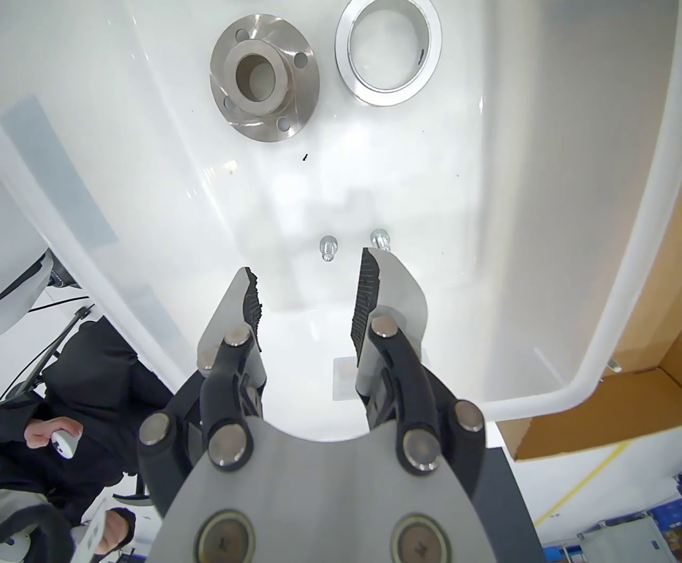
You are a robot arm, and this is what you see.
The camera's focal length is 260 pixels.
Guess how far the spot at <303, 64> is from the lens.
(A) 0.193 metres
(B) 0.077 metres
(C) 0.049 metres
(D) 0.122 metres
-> (D)
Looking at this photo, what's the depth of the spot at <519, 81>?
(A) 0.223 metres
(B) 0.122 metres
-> (B)
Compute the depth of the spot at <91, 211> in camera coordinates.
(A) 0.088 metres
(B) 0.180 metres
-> (B)
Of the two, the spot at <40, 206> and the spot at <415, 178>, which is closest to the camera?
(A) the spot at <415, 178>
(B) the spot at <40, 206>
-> (B)
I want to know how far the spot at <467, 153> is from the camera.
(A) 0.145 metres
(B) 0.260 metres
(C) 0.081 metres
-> (A)
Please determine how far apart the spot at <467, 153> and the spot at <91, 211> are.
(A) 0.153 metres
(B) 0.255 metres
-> (B)
